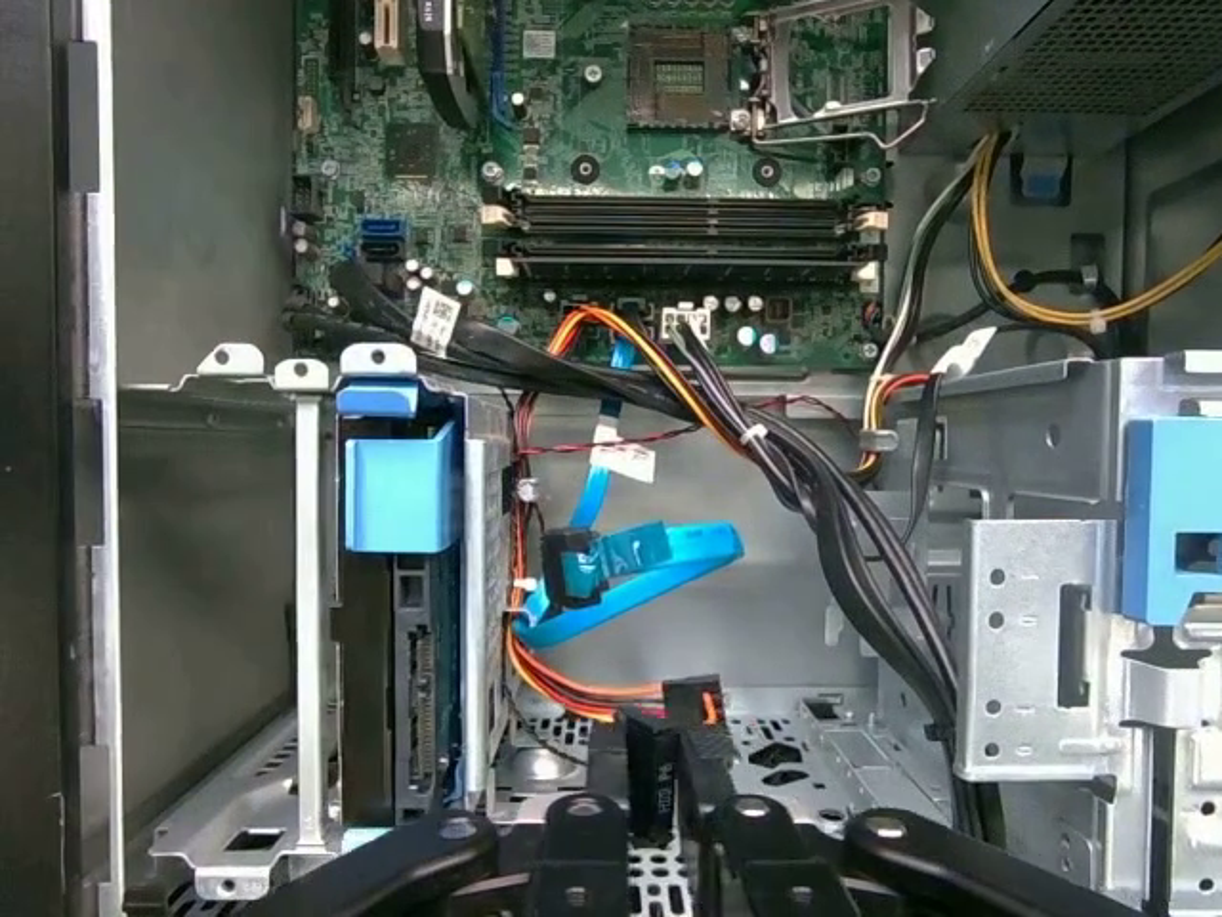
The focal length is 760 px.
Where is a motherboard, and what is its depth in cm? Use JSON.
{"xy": [604, 180], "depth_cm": 31.1}
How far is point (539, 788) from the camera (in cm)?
25.5
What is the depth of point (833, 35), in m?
0.308
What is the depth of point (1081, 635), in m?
0.172
